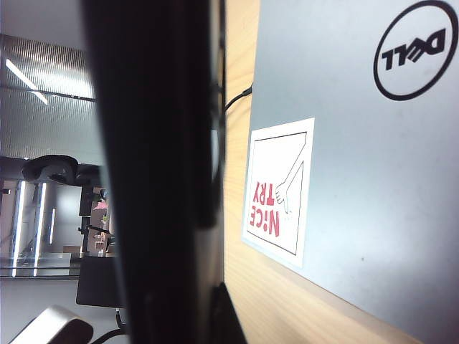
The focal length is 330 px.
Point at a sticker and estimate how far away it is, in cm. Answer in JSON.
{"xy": [281, 148], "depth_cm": 22.9}
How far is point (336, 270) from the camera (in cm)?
16.6
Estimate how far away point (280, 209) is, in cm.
22.3
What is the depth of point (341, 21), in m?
0.179
